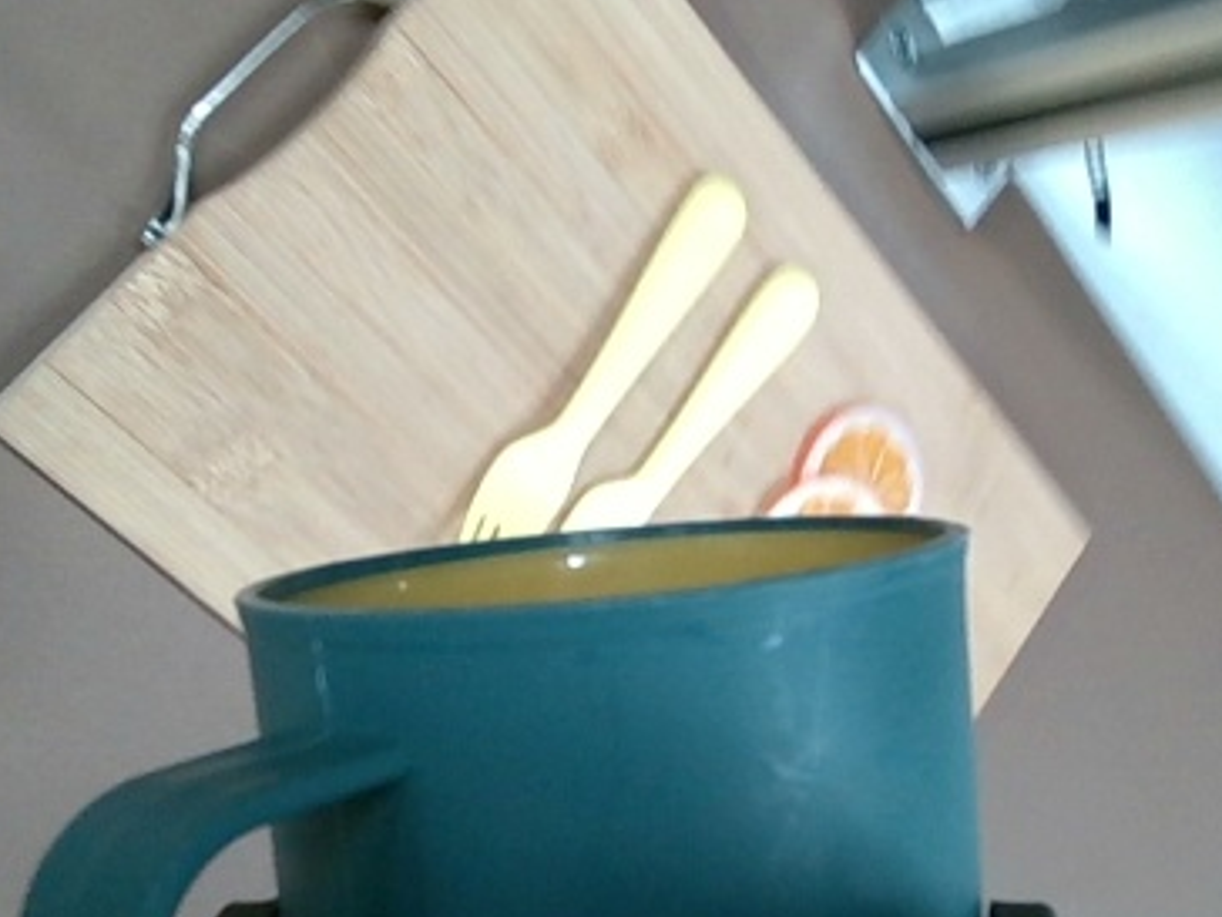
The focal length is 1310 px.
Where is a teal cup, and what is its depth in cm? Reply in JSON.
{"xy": [616, 807], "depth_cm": 10.6}
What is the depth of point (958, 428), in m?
0.494
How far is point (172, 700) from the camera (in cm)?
36.0
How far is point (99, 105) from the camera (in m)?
0.342
